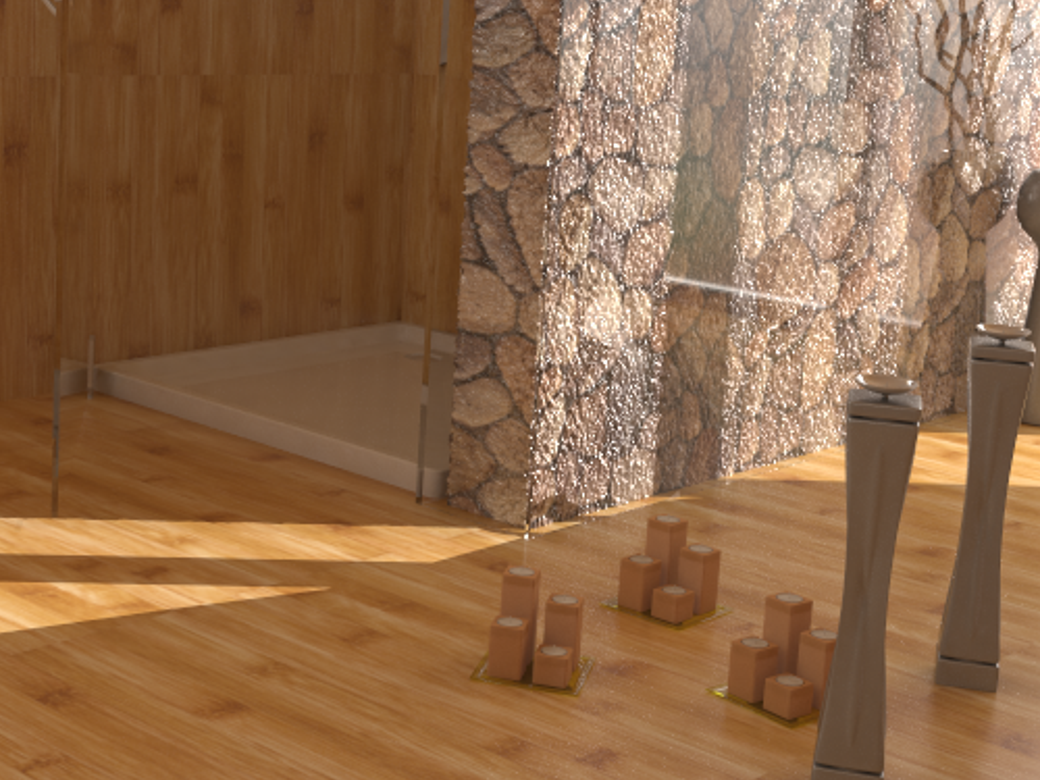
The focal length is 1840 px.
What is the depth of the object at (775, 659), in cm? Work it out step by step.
Endpoints: (808, 598), (762, 710)
Actual size ≈ 15.5 cm
Apparent size = √((808 - 762)² + (710 - 598)²) = 121 px
Distance from the camera = focal length × actual size / apparent size = 1840 × 15.5 / 121 = 235.7 cm
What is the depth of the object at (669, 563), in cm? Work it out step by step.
Endpoints: (671, 514), (672, 625)
Actual size ≈ 16.1 cm
Apparent size = √((672 - 671)² + (625 - 514)²) = 111 px
Distance from the camera = focal length × actual size / apparent size = 1840 × 16.1 / 111 = 266.9 cm
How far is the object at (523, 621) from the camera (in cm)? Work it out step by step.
Endpoints: (531, 568), (531, 683)
Actual size ≈ 15.1 cm
Apparent size = 683 - 568 = 115 px
Distance from the camera = focal length × actual size / apparent size = 1840 × 15.1 / 115 = 241.6 cm
